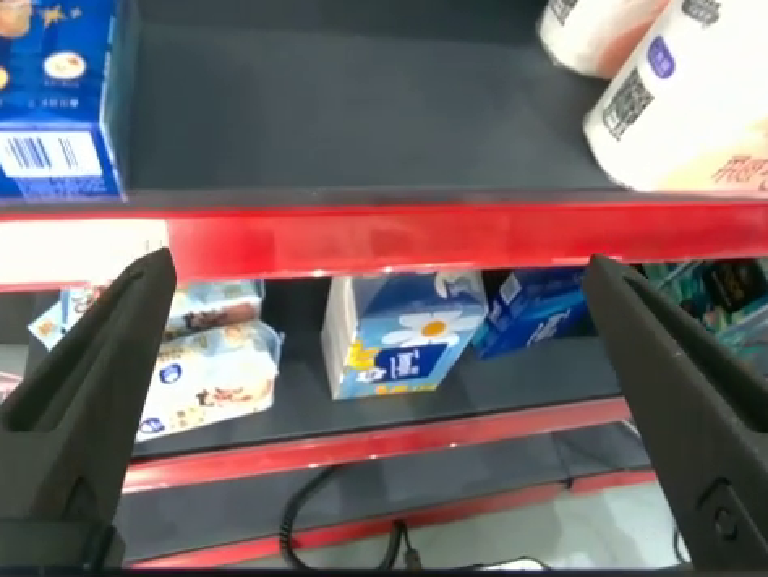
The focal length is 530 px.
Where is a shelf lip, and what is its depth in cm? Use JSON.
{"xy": [4, 250], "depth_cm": 24.6}
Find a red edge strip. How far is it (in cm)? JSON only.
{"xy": [352, 530], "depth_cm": 99.2}
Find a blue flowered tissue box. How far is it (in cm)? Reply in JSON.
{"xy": [402, 318], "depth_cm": 50.7}
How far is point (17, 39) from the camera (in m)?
0.226
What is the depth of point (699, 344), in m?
0.097
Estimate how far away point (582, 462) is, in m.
1.076
